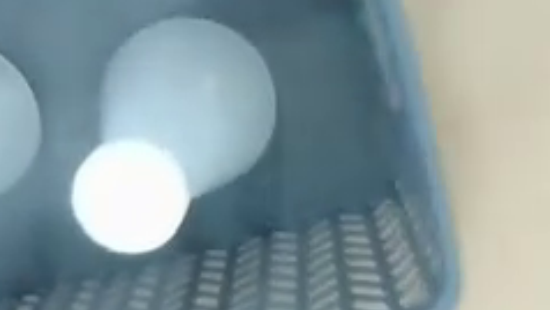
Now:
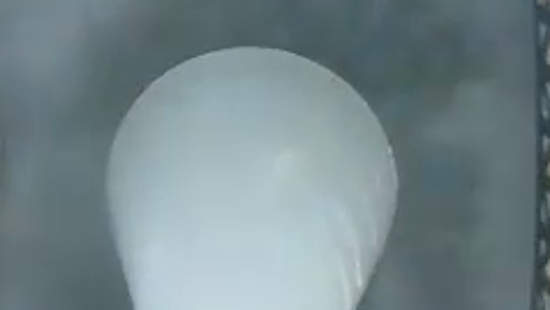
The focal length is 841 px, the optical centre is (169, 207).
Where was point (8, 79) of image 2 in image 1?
[36, 64]
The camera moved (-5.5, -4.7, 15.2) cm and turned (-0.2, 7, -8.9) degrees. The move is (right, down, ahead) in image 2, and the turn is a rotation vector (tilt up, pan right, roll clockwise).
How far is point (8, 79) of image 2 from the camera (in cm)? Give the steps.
Match in image 1: (36, 64)
Lens distortion: small
With the camera's turn undone = (36, 64) rotated by (0.2, -7, 8.9) degrees = (-47, 30)
Shift in x = -47 - 8 = -55 px
Pixels from centre = -47 - 169 = -216 px
Depth = (focal length * move right - pixels from centre * move ahead) / shift = (841 * (-5.5) - (-216) * 15.2) / (-55) = (-4625.5 - (-3283.2)) / (-55) = -1342.3 / (-55) = 24.4 cm
